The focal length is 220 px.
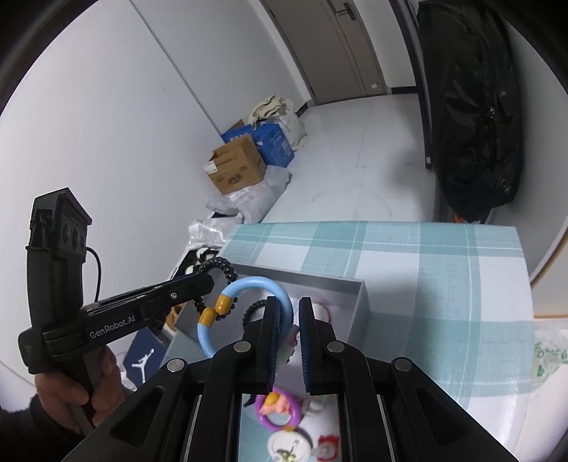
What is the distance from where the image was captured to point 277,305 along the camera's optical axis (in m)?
0.107

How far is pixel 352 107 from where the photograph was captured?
1692 mm

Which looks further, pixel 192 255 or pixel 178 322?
pixel 192 255

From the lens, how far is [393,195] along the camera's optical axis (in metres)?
0.847

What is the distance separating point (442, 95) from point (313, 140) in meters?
1.372

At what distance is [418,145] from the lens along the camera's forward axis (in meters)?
0.988

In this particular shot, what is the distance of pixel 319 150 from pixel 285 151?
0.228 metres

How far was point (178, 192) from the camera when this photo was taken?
3.308 feet

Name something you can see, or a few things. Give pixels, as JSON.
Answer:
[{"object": "white disc", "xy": [284, 444]}, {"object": "blue ring", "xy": [248, 284]}]

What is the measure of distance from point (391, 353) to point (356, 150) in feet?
4.099

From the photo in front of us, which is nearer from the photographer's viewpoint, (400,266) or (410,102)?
(400,266)

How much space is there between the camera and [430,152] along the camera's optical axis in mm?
774

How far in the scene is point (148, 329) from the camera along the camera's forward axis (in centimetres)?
76.2

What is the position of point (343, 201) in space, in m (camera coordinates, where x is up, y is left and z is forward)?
(0.201, -0.242, 0.952)

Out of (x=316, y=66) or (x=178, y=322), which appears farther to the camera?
(x=316, y=66)

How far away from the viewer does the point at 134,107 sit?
688 millimetres

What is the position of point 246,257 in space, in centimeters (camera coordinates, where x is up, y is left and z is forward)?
(-1.7, 6.3, 32.5)

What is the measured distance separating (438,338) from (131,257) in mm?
1087
